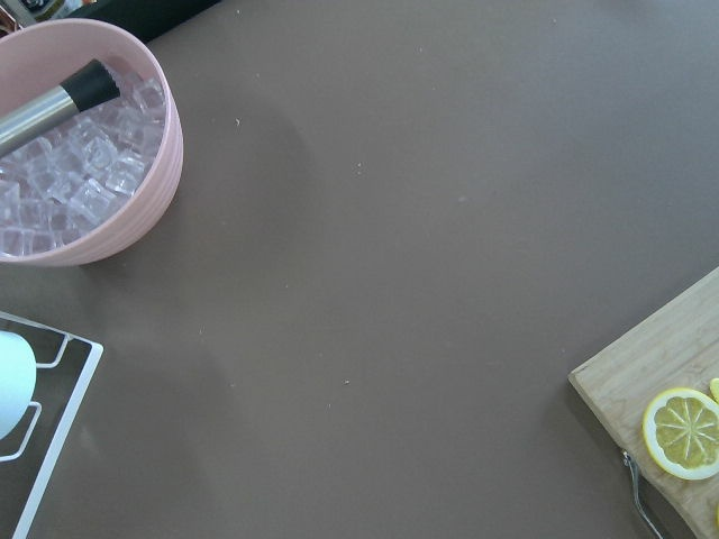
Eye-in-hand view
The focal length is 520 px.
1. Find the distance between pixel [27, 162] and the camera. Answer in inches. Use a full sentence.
From the viewpoint of this photo, pixel [27, 162] is 16.0 in away.
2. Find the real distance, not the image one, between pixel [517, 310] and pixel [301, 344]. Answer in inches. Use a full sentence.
A string stretched from pixel [517, 310] to pixel [301, 344] would measure 6.7 in.
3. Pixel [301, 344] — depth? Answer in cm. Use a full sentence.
The estimated depth of pixel [301, 344] from the camera is 41.5 cm.
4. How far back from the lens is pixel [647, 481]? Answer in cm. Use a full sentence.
From the viewpoint of this photo, pixel [647, 481] is 36.2 cm away.
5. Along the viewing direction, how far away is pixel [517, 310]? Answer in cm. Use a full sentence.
Pixel [517, 310] has a depth from the camera of 40.7 cm.
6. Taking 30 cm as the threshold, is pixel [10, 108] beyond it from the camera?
Yep
